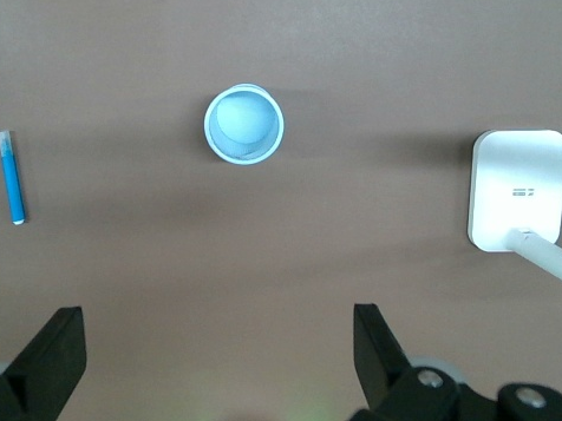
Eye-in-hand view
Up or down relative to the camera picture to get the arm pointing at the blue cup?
Up.

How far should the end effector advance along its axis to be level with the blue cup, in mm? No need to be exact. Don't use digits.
Four hundred forty-five millimetres.

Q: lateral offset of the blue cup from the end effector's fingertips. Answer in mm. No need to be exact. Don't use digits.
Right: six millimetres.

